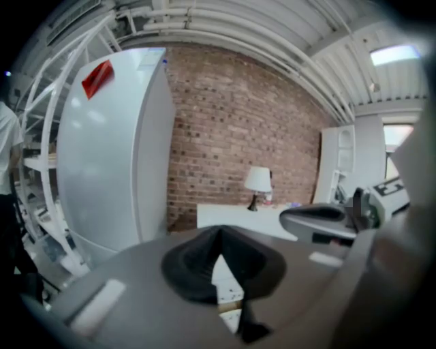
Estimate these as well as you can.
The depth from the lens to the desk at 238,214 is 71.6 centimeters.
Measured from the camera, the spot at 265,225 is 58.3 centimeters away.
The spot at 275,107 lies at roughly 98.4 centimeters from the camera.
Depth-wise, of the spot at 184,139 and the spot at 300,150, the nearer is the spot at 184,139.
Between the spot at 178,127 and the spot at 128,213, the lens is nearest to the spot at 128,213.
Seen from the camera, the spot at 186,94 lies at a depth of 76.8 centimeters.
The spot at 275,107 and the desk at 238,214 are 122.7 centimeters apart.
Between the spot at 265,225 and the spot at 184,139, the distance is 89.5 centimeters.
